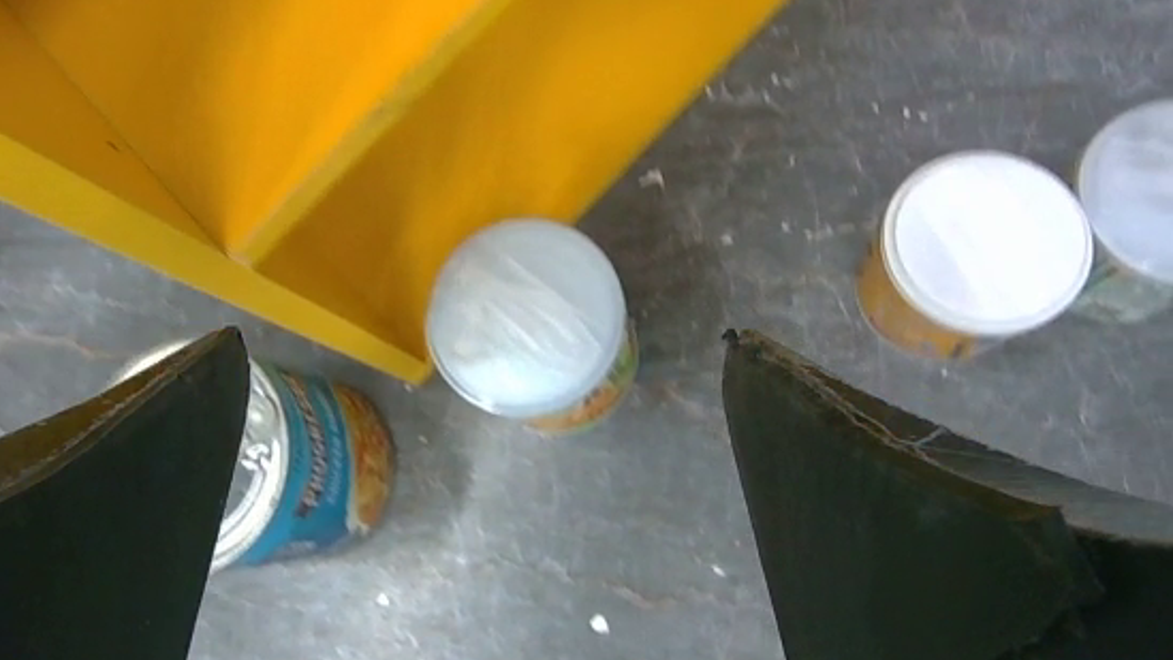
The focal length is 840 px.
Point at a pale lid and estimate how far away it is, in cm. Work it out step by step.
Location: (526, 304)
Opposite edges: (428, 319), (624, 319)
Size in pixels = 624 - 428 = 196 px
True size ≈ 7.4 cm
Depth = focal length · true size / size in pixels = 840 · 7.4 / 196 = 31.7 cm
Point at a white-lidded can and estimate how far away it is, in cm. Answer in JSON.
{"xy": [1124, 180], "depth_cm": 28.7}
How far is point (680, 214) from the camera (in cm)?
39.4
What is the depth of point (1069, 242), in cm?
28.1
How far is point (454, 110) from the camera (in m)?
0.425
